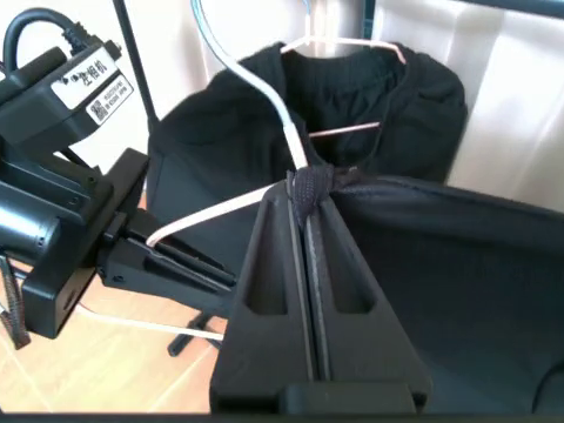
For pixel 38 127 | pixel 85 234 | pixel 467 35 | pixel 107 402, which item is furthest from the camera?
pixel 107 402

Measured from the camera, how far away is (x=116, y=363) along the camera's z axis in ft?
4.38

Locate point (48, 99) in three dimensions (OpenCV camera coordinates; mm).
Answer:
(-106, -51, 169)

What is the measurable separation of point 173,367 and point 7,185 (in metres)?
1.28

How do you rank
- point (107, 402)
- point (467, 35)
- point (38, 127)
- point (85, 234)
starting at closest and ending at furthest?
point (38, 127) → point (85, 234) → point (467, 35) → point (107, 402)

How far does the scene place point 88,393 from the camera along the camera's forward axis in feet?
4.16

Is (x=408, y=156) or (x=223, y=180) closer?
(x=223, y=180)

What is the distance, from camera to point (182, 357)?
4.417ft

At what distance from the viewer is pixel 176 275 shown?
0.778 ft

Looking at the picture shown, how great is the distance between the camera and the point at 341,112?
0.56 metres

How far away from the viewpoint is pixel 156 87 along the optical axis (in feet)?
3.63

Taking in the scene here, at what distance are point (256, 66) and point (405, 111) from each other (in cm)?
21.8

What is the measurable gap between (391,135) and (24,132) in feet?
1.54

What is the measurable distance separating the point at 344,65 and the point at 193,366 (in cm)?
115.9

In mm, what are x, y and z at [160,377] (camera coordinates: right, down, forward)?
(-420, 573, 1302)

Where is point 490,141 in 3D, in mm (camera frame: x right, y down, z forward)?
(311, -105, 586)

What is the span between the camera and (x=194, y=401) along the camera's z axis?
1.25m

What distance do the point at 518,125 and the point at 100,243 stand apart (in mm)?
583

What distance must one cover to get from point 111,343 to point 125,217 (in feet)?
4.46

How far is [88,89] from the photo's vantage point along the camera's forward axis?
182 millimetres

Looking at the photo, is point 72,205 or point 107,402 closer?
point 72,205

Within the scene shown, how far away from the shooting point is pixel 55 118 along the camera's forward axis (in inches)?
6.87

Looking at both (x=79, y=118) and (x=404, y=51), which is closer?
(x=79, y=118)
